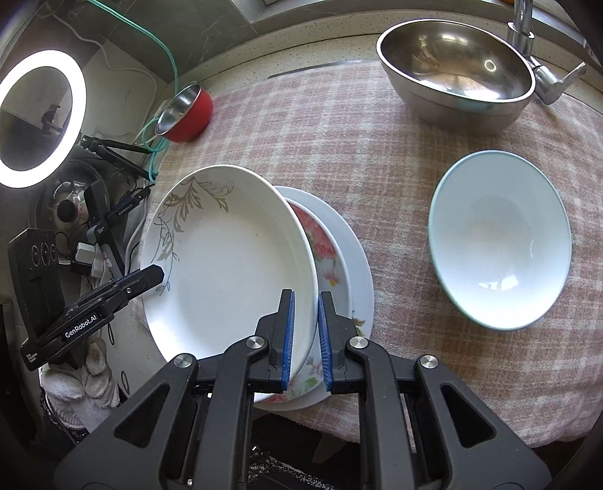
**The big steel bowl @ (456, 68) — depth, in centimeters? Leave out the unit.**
14.4

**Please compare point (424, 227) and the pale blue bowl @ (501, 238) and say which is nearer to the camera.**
pale blue bowl @ (501, 238)

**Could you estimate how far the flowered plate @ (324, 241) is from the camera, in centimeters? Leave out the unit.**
16.0

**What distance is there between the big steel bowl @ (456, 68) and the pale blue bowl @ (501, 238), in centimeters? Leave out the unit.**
17.0

